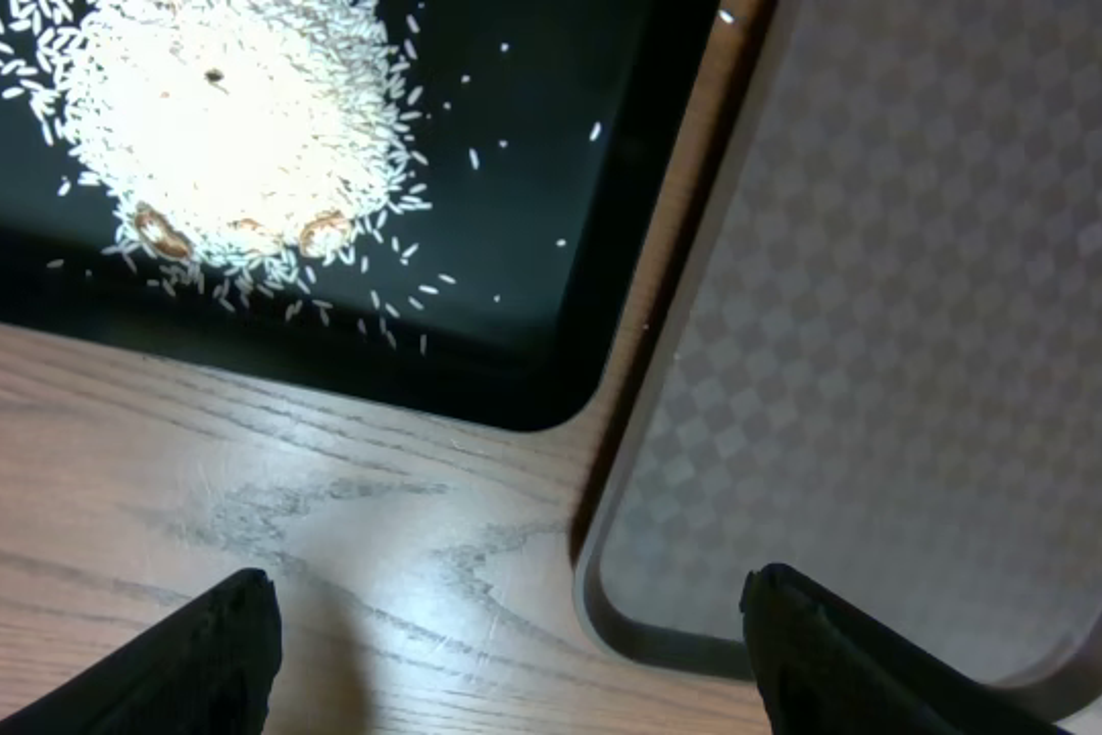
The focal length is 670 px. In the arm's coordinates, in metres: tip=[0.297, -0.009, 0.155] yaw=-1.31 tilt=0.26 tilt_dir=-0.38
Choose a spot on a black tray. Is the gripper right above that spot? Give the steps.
Black tray: at (598, 62)
Spot straight below the gripper: (437, 353)
Error right in the picture: about 0.058 m
Error up in the picture: about 0.104 m
Picture right, in the arm's axes = (cos(yaw), sin(yaw)) = (cos(-1.31), sin(-1.31)) = (0.258, -0.966)
Picture up, in the arm's axes = (-sin(yaw), cos(yaw)) = (0.966, 0.258)
Move = error right * picture right + error up * picture up = 0.058 * (0.258, -0.966) + 0.104 * (0.966, 0.258) = (0.115, -0.029) m
New position = tip + move = (0.297, -0.009) + (0.115, -0.029) = (0.412, -0.038) m
Length of the move = sqrt(0.115^2 + (-0.029)^2) = 0.119 m
Lined up (within 0.02 m)? 0.119 >= 0.02, so no
